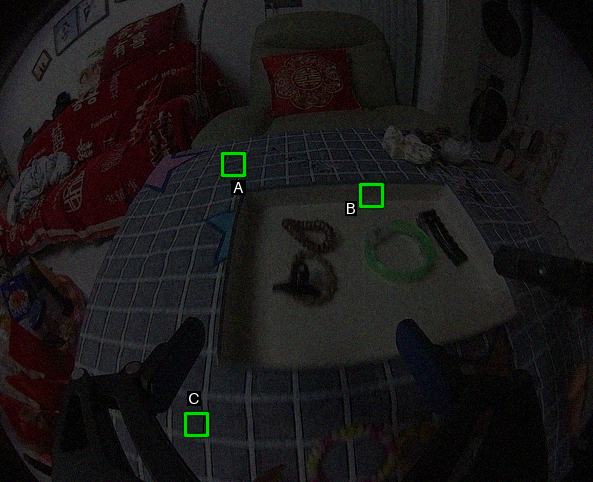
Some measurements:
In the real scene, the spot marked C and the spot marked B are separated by 32.5 cm, point to point.
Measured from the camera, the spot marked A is 38.6 cm away.
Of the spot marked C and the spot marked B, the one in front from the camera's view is the spot marked C.
